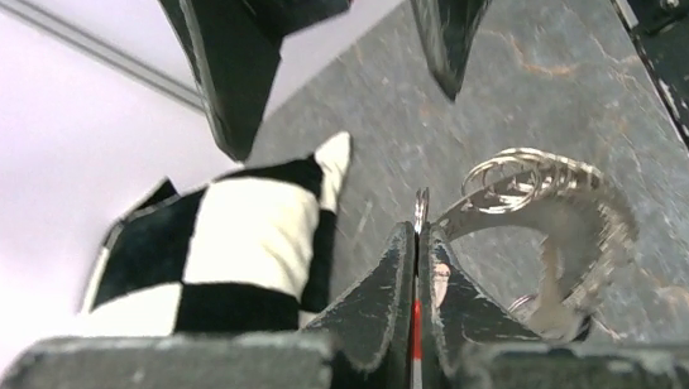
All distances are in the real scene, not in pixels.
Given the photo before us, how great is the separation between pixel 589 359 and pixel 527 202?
0.126 metres

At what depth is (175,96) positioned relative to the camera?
1076 mm

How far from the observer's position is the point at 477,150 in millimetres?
605

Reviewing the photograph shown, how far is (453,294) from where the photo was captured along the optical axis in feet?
0.309

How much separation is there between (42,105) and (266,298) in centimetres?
51.6

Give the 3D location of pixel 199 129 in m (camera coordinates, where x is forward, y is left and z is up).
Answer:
(1.088, 0.271, 0.126)

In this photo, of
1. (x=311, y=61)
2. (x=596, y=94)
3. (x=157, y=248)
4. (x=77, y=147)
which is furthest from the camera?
(x=311, y=61)

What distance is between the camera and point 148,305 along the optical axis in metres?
0.643

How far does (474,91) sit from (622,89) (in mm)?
197

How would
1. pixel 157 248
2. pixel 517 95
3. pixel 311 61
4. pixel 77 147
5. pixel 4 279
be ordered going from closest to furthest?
pixel 517 95
pixel 157 248
pixel 4 279
pixel 77 147
pixel 311 61

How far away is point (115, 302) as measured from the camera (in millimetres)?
673

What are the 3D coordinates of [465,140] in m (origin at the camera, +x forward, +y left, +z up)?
(0.627, -0.143, 0.063)

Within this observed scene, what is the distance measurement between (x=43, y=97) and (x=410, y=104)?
1.878 ft

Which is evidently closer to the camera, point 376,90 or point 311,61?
point 376,90

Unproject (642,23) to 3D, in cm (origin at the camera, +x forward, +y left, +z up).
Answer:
(48.5, -28.8, 16.6)

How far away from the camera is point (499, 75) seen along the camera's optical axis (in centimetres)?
62.5

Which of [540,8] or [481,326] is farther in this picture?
[540,8]

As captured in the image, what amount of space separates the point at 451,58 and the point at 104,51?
96.3 cm

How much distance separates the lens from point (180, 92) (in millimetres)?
1076

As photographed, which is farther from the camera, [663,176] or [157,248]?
[157,248]

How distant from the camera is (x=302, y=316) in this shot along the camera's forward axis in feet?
2.189

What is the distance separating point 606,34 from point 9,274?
783 millimetres

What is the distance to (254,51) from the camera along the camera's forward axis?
9.28 inches
